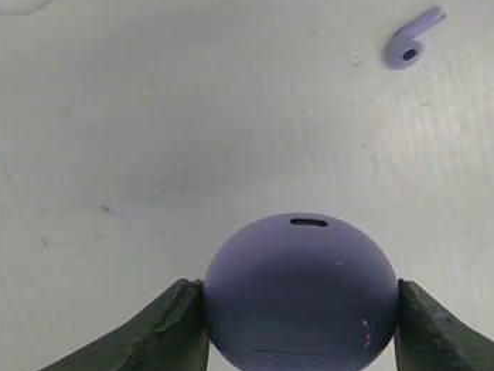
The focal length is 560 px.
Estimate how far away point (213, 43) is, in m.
0.246
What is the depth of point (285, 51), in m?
0.247
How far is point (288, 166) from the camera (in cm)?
25.8
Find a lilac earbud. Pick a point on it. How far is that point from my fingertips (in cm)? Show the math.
Where the fingertips would meet: pixel (302, 292), depth ~ 14.9 cm
Lilac earbud: pixel (404, 50), depth ~ 24.0 cm
Ahead = object depth - fingertip depth = 24.0 - 14.9 = 9.1 cm
Right of the fingertips ~ 4.4 cm
Down from the fingertips ~ -9.4 cm
Total distance = sqrt(ahead**2 + right**2 + down**2) = sqrt(9.1**2 + 4.4**2 + (-9.4)**2) = 13.8 cm
